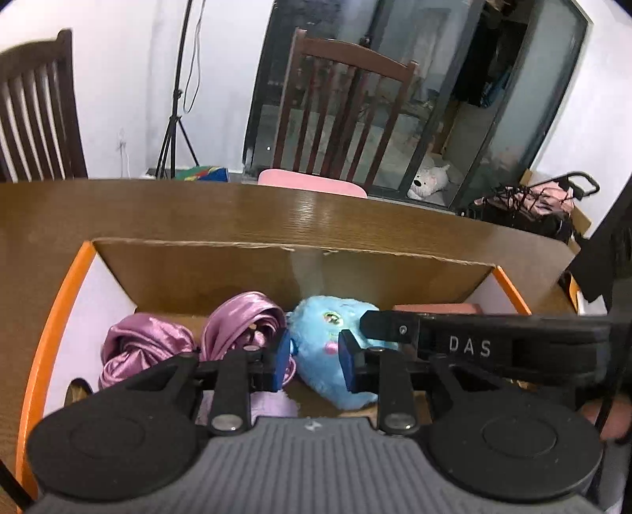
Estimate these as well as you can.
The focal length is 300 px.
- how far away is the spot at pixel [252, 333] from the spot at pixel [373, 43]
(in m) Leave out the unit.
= 1.743
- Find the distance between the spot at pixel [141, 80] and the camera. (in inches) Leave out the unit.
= 41.9
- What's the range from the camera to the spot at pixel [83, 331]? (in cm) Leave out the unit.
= 12.3
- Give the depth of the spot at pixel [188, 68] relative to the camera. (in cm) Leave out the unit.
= 112.9
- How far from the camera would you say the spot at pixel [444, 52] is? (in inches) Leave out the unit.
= 54.3
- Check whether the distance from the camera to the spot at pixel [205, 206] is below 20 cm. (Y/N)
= N.
